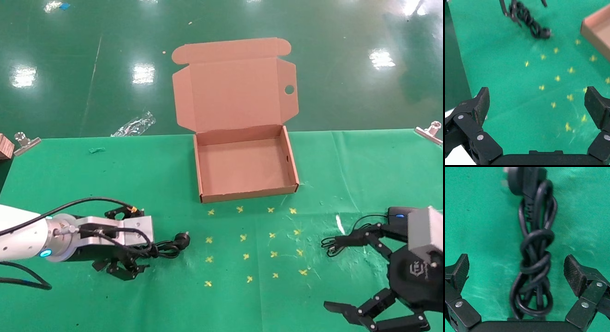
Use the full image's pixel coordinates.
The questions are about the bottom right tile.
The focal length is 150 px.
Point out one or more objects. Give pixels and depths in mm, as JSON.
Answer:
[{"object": "coil", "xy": [535, 263], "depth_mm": 129}]

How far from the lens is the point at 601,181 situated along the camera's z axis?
0.515 feet

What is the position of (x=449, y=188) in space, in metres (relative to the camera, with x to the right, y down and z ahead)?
(-0.090, -0.070, 0.159)

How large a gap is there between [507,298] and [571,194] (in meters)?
0.131

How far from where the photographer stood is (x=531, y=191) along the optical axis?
0.127 meters

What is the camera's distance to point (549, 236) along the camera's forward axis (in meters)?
0.131

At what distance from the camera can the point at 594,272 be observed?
0.131 meters

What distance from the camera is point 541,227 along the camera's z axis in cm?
13.9

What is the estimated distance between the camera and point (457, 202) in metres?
0.161

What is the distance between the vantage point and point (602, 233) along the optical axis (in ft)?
0.535

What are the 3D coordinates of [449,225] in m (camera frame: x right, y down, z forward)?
(-0.093, -0.029, 0.163)

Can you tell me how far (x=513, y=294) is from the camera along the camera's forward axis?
14.0 cm

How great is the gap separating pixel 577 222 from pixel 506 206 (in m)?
0.077

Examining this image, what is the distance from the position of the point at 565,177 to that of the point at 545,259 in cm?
8.9

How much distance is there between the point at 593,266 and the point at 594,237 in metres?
0.030
